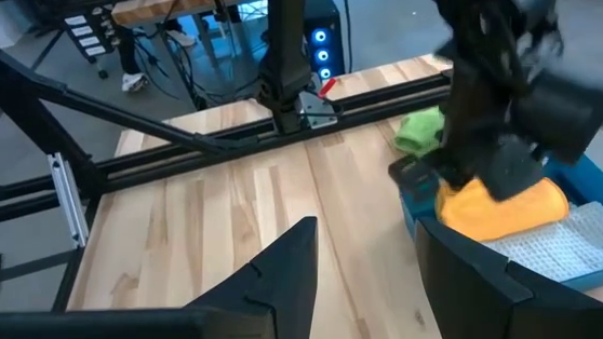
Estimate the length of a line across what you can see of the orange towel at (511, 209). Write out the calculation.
Real size ≈ 15.8 cm
Opposite edges: (437, 209), (567, 209)
Apparent size = 567 - 437 = 130 px
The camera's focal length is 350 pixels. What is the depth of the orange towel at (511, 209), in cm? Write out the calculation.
Depth = focal length × real size / apparent size = 350 × 15.8 / 130 = 42.5 cm
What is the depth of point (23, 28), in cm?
348.5
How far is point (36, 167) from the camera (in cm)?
202.2
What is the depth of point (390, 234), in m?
0.49
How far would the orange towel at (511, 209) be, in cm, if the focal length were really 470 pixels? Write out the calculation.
Depth = focal length × real size / apparent size = 470 × 15.8 / 130 = 57.1 cm
